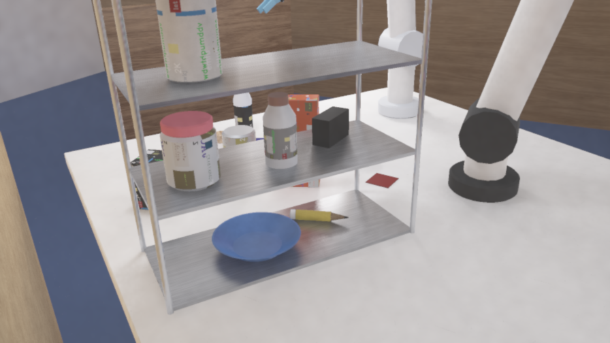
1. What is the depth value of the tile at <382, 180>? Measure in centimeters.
105.8cm
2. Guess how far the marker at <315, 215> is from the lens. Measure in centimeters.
90.1cm
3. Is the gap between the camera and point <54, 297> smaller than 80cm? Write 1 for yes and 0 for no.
0
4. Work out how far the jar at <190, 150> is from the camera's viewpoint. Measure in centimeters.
67.6cm
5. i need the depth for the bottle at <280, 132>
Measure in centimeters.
74.2cm
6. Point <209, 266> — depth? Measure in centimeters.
79.5cm
